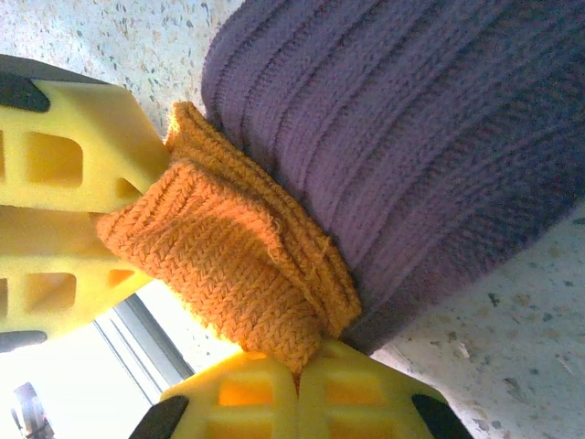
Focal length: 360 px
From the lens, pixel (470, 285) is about 78 mm away.
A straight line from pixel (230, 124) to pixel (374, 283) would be 53 mm long.
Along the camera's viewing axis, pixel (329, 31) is 74 mm out.
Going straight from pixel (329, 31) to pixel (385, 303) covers 61 mm.
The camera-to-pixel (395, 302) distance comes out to 82 mm.
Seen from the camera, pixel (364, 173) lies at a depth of 76 mm.
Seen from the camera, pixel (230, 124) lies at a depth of 92 mm.
